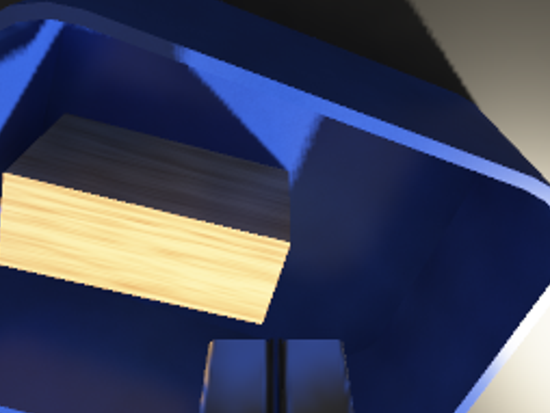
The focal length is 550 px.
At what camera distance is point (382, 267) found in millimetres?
218

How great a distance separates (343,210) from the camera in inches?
8.09

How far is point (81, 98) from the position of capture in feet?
0.606

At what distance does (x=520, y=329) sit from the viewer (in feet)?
0.504

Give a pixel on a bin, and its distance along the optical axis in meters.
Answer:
[360, 217], 0.207 meters

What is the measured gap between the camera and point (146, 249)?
159mm

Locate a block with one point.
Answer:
(146,217)

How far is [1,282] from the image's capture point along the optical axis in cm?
19.7

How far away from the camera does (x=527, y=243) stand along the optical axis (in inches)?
6.29
